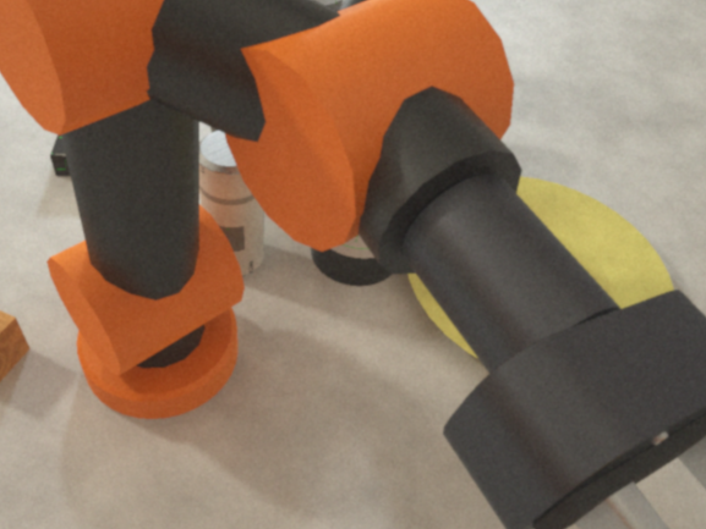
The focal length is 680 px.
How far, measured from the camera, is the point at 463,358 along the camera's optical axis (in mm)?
587

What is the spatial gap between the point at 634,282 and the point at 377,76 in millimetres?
474

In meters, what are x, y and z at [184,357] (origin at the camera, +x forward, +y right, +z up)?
(0.517, -0.128, -0.071)

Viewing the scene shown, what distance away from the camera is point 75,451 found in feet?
1.642

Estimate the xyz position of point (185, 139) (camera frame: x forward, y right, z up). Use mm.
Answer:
(352, -87, 65)

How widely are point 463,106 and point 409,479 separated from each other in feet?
1.066

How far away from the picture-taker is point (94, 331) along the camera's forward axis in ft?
1.497

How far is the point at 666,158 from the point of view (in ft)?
2.626

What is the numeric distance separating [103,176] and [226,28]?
0.119 metres

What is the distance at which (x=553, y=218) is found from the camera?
702mm

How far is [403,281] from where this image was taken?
0.636 meters

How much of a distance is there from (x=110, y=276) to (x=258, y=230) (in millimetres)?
180

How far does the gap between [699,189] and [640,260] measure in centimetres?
17.3

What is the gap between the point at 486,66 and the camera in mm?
296

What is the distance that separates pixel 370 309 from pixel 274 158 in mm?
330

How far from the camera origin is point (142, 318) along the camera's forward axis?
44.2cm

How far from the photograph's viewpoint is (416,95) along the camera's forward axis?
0.272 m

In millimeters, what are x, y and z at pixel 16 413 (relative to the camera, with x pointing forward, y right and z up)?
(515, -254, -113)
